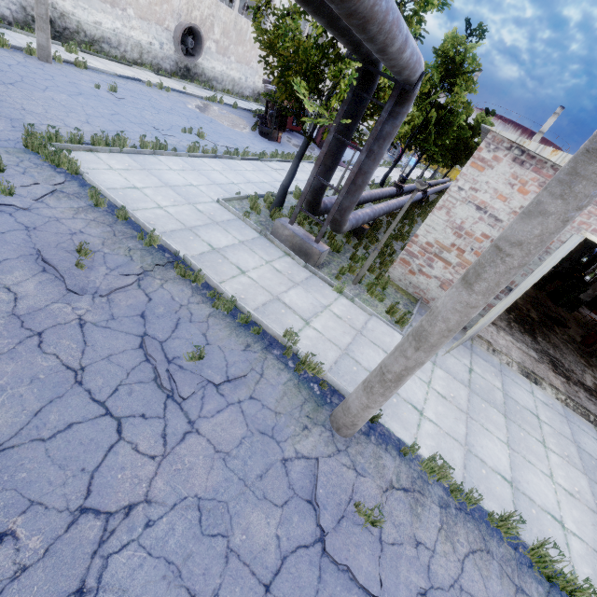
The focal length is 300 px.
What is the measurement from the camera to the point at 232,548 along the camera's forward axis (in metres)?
3.27

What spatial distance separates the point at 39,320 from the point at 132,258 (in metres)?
2.09

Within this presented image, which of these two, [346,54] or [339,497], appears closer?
[339,497]

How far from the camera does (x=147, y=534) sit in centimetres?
308

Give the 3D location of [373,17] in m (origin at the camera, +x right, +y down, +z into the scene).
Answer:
(0.97, -3.62, 3.85)

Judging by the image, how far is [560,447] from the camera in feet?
23.9

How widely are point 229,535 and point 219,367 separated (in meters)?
2.24

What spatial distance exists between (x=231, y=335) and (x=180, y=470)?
2.41 m

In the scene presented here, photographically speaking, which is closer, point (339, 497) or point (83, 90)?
point (339, 497)

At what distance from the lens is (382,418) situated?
5.59m

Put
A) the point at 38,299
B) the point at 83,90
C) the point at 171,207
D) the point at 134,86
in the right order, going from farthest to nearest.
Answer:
the point at 134,86
the point at 83,90
the point at 171,207
the point at 38,299

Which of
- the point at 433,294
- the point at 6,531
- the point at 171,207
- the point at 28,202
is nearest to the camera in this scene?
the point at 6,531

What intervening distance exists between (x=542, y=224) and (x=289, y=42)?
28.2 feet

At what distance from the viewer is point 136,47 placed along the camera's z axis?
62.3ft

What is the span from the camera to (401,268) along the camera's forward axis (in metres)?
10.3

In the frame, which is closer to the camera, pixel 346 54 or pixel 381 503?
pixel 381 503

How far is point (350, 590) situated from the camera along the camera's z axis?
3.43 meters

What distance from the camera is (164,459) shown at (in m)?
3.63

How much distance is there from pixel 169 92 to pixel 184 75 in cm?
651

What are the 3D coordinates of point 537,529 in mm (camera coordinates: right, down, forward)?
(4139, 3994, 5164)

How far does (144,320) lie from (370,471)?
4.41 metres

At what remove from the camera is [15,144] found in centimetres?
729

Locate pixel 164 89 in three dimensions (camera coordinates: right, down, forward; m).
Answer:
(-8.13, -12.72, 18.12)
